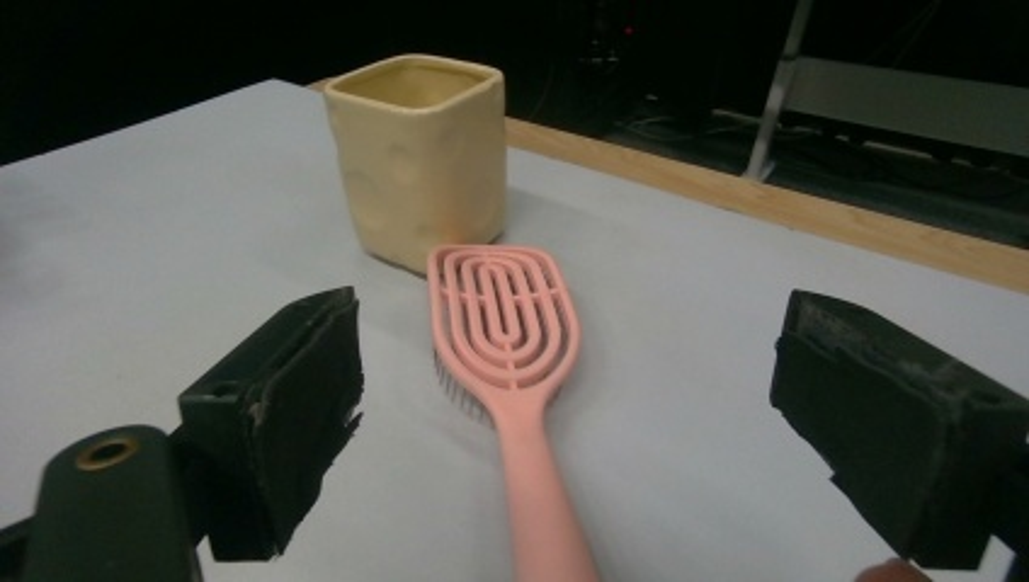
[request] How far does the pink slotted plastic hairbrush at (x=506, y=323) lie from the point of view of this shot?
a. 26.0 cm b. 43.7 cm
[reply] a
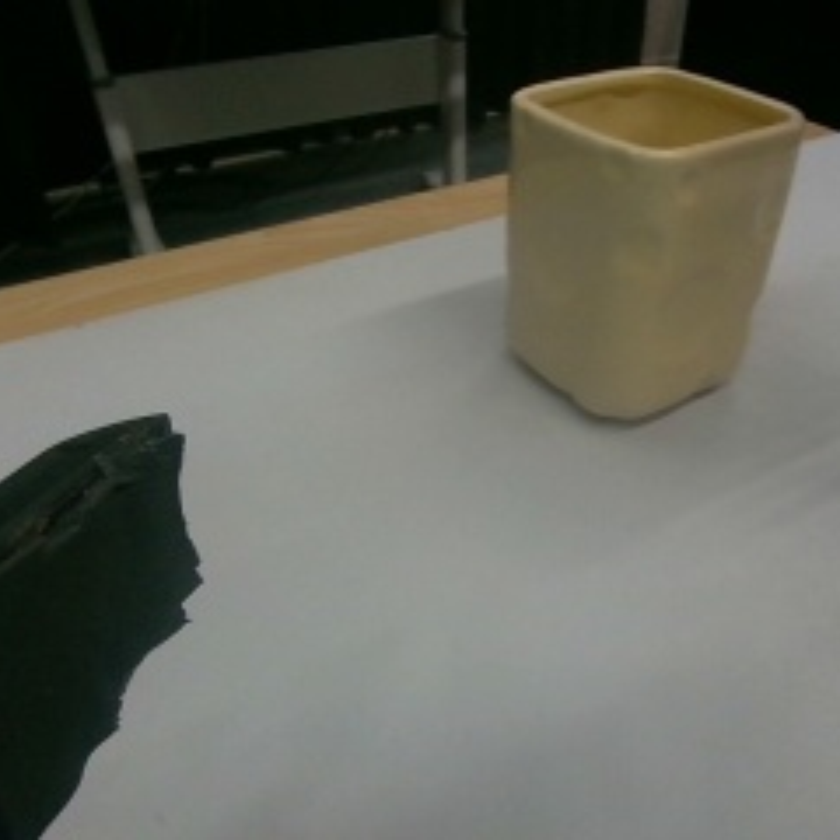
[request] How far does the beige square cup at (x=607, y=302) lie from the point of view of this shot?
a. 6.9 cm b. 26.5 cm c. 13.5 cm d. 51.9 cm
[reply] b
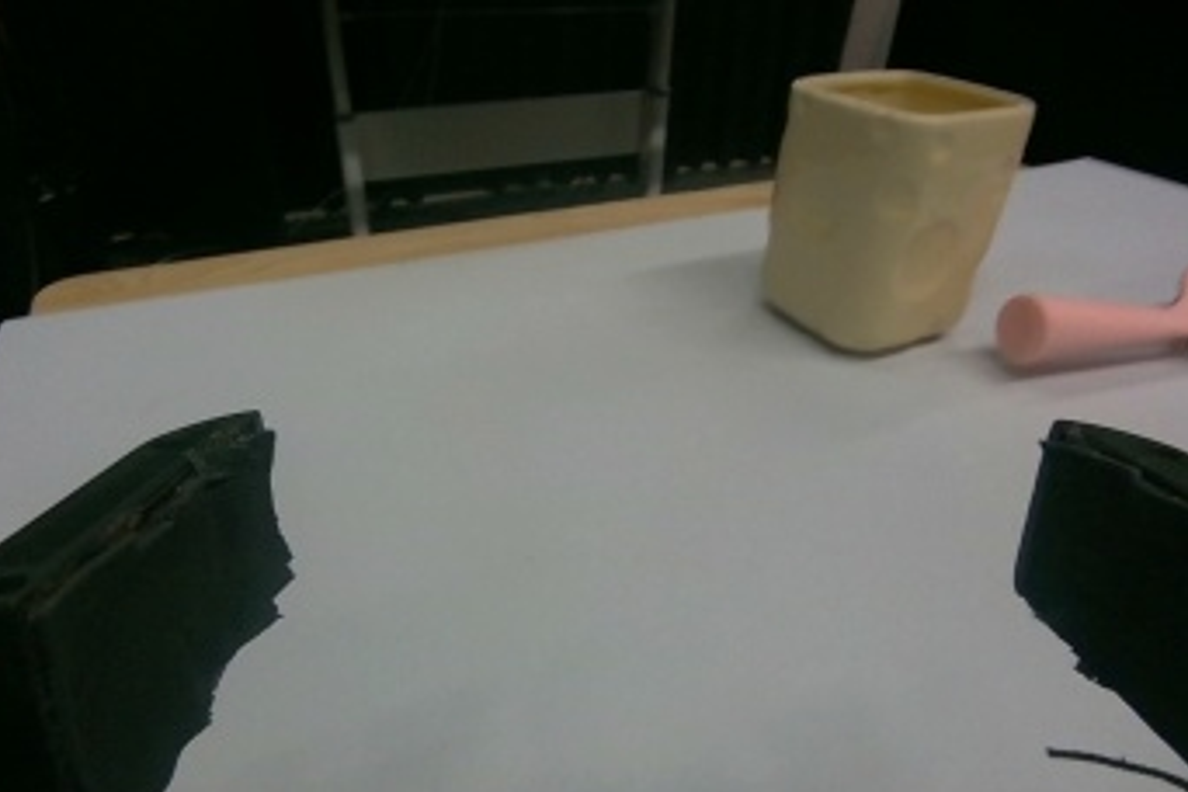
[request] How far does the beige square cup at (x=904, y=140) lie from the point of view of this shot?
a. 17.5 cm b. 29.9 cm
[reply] b
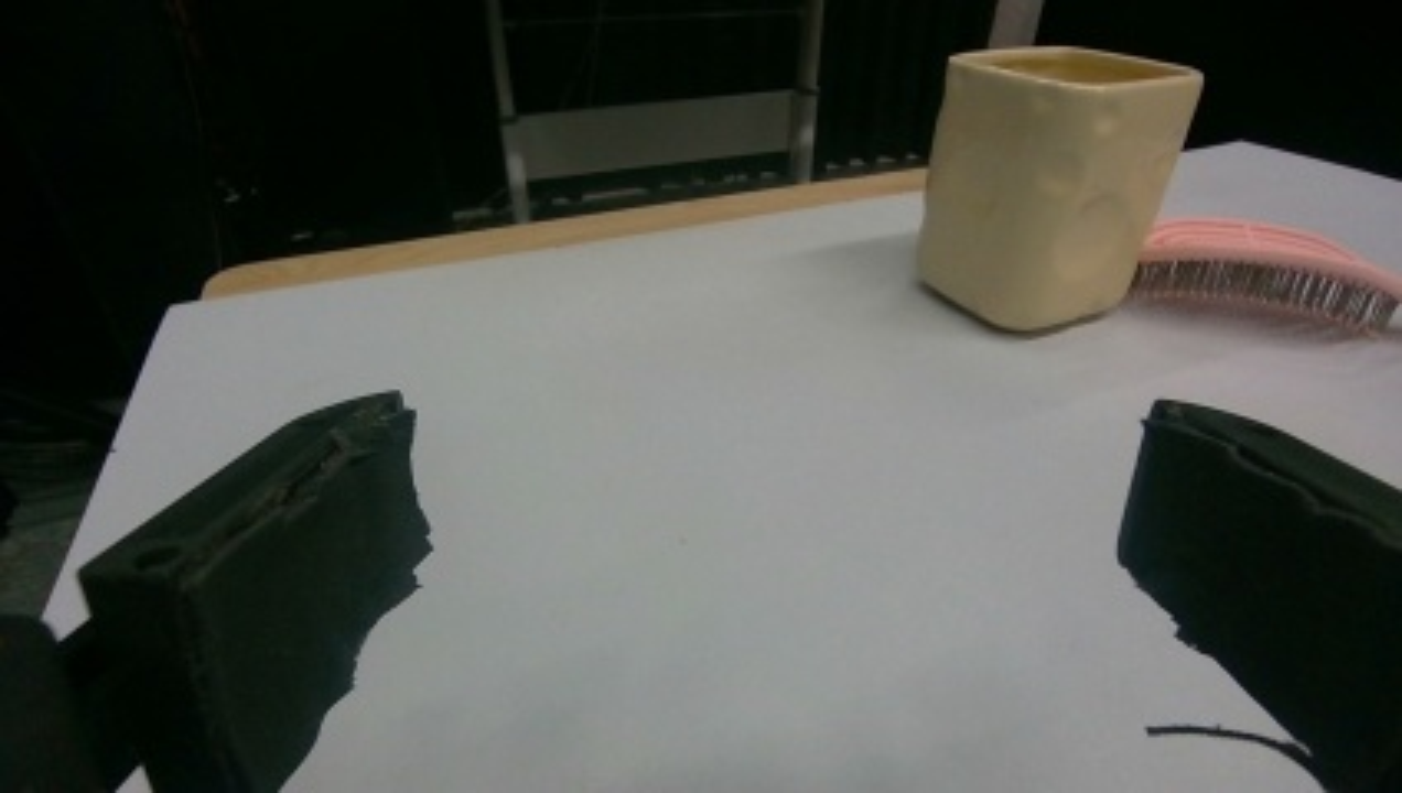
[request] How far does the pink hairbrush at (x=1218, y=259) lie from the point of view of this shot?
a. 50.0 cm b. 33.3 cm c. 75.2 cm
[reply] b
